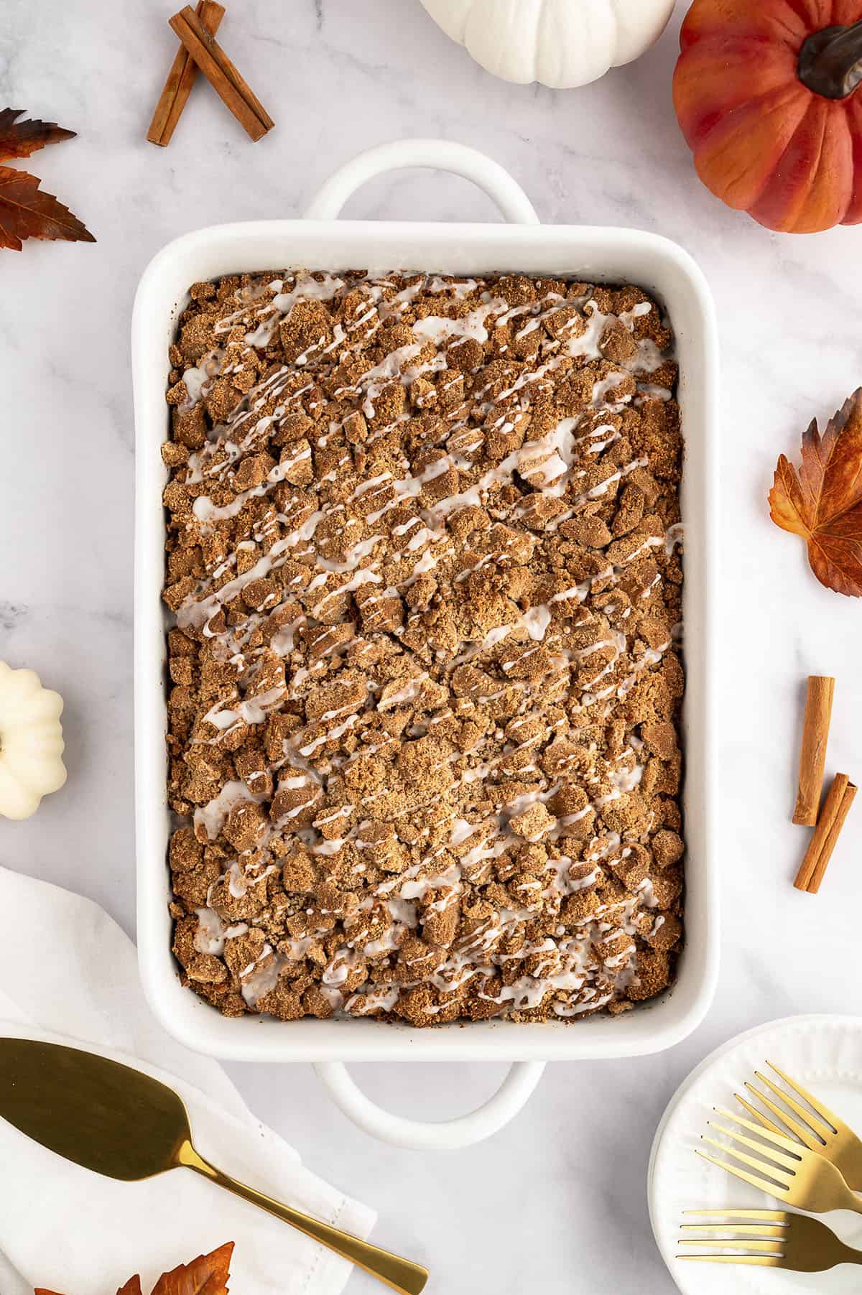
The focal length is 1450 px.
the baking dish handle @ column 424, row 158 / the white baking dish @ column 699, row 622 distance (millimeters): 228
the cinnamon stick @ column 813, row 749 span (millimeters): 71
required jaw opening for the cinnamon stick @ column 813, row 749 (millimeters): 10
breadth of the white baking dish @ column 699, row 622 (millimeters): 239
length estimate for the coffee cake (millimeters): 318
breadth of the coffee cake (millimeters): 214
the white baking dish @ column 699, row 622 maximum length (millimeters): 423
